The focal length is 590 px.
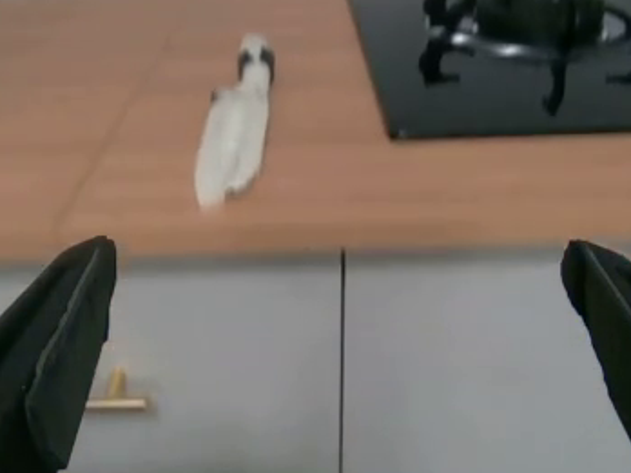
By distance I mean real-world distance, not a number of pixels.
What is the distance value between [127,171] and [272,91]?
142 millimetres

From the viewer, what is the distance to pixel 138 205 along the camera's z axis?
1.101 feet

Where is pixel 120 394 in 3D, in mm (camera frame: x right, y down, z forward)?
(-142, 114, 421)

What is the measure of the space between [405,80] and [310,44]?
0.128 m

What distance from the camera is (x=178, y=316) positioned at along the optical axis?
38.8cm

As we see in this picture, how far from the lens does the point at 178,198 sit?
34.0cm

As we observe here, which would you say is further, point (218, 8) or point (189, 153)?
point (218, 8)

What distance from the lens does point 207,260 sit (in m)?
0.355

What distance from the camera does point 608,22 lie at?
58.0cm

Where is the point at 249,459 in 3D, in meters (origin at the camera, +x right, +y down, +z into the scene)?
(-0.056, 0.187, 0.486)

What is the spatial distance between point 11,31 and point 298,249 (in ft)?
1.432

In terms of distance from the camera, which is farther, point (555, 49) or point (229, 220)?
point (555, 49)

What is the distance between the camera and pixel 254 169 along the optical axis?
13.80 inches

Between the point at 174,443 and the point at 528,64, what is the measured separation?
41.8 centimetres

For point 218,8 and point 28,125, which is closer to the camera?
point 28,125

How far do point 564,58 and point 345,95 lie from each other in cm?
19.3

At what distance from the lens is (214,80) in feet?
1.556

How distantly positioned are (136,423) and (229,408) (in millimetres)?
75

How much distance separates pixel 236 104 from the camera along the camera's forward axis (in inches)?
15.65

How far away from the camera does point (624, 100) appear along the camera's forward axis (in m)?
0.435

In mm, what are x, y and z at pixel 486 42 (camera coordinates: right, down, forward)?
(148, -168, 529)
